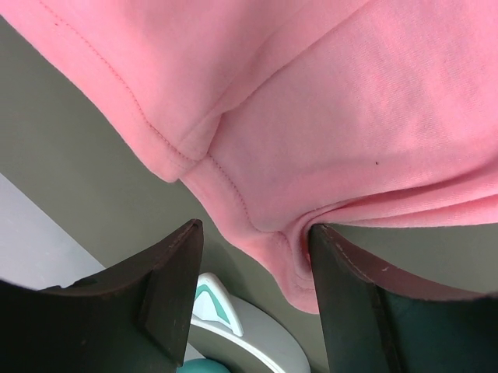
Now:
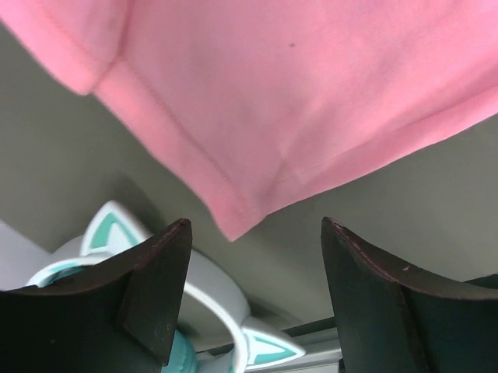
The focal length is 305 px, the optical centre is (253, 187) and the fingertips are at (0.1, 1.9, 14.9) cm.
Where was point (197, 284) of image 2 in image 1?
[267, 351]
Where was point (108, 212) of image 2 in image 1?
[202, 284]
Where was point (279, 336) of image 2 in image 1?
out of view
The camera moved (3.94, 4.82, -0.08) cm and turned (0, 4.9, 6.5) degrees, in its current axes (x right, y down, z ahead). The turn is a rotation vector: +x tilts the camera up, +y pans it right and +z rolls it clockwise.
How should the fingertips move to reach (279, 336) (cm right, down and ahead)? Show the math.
In image 1: out of view, so can't triangulate
Depth ≈ 21.4 cm
Right of the camera ≈ 1.9 cm
Down from the camera ≈ 10.6 cm
Offset = (right, down, depth) - fingertips = (1.9, 10.6, 21.4) - (0.1, 1.9, 14.9) = (1.8, 8.7, 6.5) cm
Between the fingers? no
